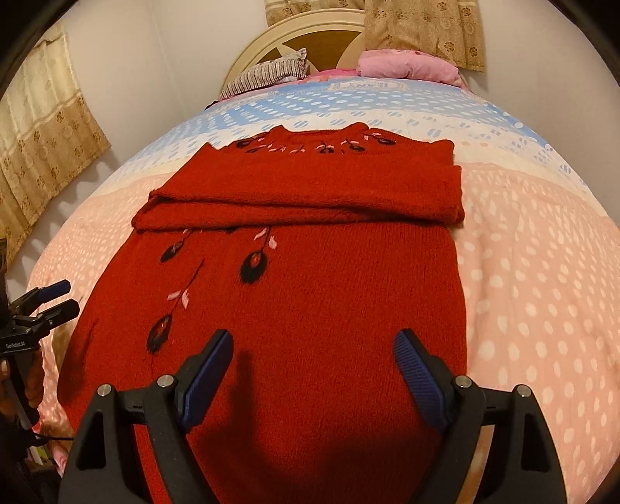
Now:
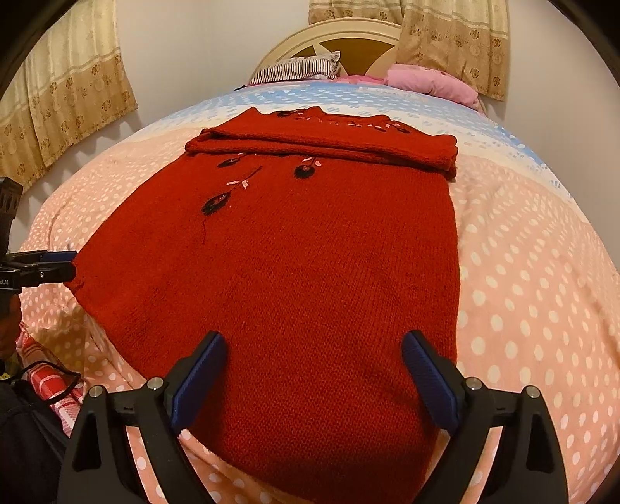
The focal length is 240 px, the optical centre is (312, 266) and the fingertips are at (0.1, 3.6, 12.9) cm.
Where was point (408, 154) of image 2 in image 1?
[395, 206]
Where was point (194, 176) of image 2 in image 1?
[139, 277]
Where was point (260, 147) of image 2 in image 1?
[206, 218]
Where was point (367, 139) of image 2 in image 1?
[337, 182]
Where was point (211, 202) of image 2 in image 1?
[154, 332]
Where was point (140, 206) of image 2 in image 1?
[100, 317]
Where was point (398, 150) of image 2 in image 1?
[380, 200]
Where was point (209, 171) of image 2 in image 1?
[152, 271]
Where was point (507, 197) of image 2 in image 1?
[528, 234]
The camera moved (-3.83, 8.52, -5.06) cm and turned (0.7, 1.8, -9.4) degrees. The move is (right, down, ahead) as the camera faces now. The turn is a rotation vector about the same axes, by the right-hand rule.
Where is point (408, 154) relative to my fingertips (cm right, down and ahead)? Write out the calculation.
Same point in image 1: (395, 206)
Lens distortion: too large to triangulate
Depth by eye ~ 21.8 cm
Right of the camera ~ 10.1 cm
Down from the camera ~ -11.8 cm
Offset = (right, down, depth) - fingertips = (10.1, -11.8, 21.8) - (0.1, 3.6, 12.9) = (10.0, -15.4, 8.9) cm
Is that point where the fingertips would close? no
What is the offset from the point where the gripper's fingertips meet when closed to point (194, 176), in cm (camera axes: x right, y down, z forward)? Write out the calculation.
Same point in image 1: (139, 277)
Lens distortion: too large to triangulate
Depth by eye ~ 23.1 cm
Right of the camera ~ -13.2 cm
Down from the camera ~ -10.1 cm
Offset = (right, down, depth) - fingertips = (-13.2, -10.1, 23.1) - (0.1, 3.6, 12.9) = (-13.3, -13.7, 10.2) cm
Is that point where the fingertips would close? no
